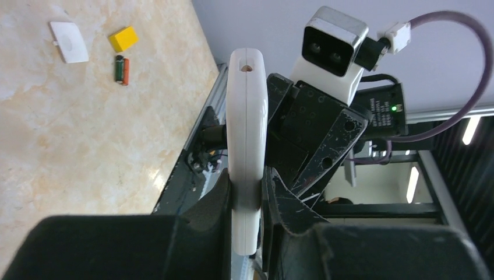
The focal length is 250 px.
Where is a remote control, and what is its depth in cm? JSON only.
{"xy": [247, 116], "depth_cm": 9.8}
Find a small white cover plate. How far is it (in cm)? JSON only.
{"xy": [69, 42], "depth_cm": 31.7}
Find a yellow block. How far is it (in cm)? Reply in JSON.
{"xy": [123, 38], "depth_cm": 39.4}
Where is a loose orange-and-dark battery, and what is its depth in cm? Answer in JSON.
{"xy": [121, 70], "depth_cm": 38.8}
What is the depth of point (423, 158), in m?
4.120
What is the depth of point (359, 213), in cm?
408.3
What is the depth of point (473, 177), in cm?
319.4
